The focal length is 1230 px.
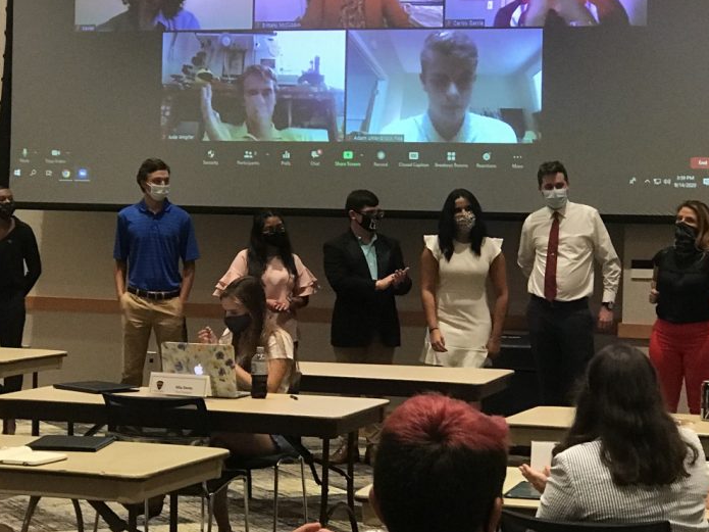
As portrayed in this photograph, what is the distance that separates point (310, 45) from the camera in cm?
809

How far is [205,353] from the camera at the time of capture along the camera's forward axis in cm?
476

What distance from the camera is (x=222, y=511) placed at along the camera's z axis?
509 centimetres

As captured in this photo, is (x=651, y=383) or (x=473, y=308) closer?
(x=651, y=383)

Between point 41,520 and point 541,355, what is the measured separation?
2.83m

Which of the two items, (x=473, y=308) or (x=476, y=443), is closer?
(x=476, y=443)

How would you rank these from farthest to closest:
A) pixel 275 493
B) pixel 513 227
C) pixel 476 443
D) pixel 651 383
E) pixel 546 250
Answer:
pixel 513 227 → pixel 546 250 → pixel 275 493 → pixel 651 383 → pixel 476 443

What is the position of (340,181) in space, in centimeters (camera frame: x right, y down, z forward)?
(-9, -55, 798)

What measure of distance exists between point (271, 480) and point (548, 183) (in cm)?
226

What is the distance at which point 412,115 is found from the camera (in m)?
7.91

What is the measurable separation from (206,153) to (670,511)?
5.78 metres

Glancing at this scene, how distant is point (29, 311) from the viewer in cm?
904

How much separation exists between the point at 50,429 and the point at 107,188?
1.66 metres

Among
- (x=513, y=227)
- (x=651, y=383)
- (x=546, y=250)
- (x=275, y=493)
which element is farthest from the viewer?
(x=513, y=227)

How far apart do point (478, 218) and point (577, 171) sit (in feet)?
3.35

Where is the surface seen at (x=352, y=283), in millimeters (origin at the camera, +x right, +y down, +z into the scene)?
(-12, 100, 7081)

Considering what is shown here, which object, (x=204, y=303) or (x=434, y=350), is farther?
(x=204, y=303)

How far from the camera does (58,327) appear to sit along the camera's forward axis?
29.5 feet

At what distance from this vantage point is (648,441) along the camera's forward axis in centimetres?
287

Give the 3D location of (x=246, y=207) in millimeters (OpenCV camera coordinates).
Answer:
(-716, -385, 8116)

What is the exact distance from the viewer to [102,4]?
8.42 meters

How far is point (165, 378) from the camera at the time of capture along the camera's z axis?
4743 mm

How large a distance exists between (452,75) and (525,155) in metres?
0.71
